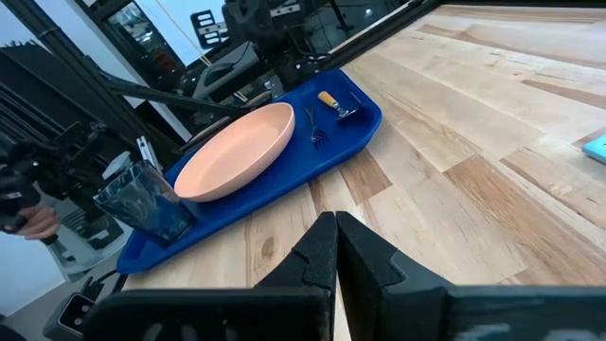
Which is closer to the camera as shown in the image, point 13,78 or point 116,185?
point 116,185

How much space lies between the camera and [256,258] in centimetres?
34.5

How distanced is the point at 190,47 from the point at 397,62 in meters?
3.099

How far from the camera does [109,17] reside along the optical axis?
2.995 metres

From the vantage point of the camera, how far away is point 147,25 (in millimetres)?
3047

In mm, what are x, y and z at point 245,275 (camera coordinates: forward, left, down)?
(331, 69, 112)

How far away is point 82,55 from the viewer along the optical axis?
2.052ft

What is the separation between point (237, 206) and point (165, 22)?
3.225m

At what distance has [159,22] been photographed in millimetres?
2980

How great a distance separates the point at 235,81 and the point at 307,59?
419 millimetres

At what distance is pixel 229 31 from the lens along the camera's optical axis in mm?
499

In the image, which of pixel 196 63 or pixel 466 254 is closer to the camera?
pixel 466 254

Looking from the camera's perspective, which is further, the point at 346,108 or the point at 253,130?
the point at 253,130

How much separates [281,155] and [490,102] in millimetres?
301

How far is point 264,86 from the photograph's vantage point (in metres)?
0.884

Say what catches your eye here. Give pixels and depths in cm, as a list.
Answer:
- spoon [332, 102]: 54.0 cm
- plate [238, 152]: 59.4 cm
- teal fork [315, 130]: 49.9 cm

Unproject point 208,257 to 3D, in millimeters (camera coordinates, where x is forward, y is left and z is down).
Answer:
(393, 129, 110)

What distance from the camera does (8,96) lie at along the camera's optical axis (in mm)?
2146
